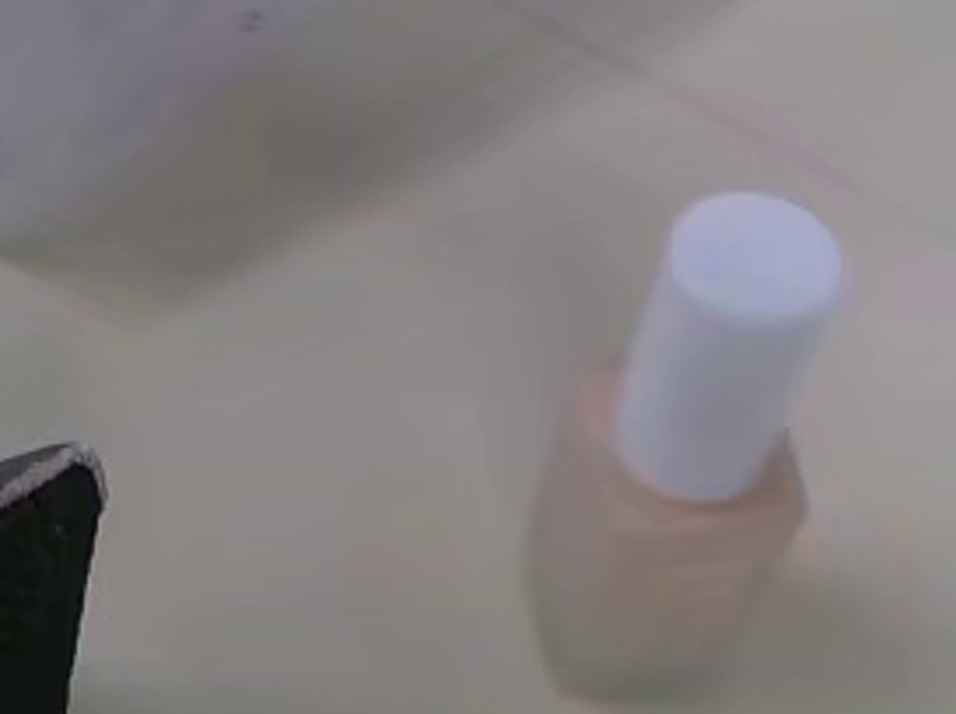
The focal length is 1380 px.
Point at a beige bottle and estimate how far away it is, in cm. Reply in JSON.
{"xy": [670, 512], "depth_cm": 20.5}
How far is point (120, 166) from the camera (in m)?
0.325
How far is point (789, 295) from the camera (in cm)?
17.4
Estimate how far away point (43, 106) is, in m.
0.293
